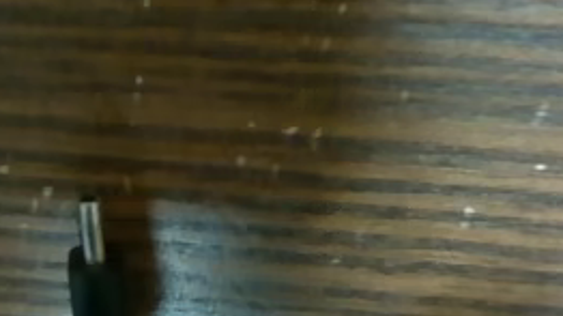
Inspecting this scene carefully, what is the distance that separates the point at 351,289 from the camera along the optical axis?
92 mm

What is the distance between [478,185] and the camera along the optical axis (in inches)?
3.45

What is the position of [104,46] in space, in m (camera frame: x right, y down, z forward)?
(-0.021, -0.013, 0.079)

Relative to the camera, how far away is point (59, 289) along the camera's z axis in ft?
0.298

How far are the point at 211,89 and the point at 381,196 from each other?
0.025 metres

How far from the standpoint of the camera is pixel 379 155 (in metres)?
0.086

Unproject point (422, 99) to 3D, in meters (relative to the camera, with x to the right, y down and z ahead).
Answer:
(0.016, -0.007, 0.083)

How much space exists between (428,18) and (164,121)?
1.28 inches

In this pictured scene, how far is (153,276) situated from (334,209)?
0.082 ft

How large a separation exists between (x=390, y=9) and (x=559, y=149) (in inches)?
1.06

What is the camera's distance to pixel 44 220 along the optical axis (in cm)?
8.7

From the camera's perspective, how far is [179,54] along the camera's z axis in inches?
3.15

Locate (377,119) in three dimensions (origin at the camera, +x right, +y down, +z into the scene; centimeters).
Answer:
(1.1, -0.5, 8.4)

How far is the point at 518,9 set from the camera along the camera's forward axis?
0.080 metres

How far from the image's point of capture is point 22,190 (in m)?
0.085

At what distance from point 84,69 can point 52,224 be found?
0.021m

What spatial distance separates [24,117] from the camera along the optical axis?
82 mm

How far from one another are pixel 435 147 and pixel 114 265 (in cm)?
4.2
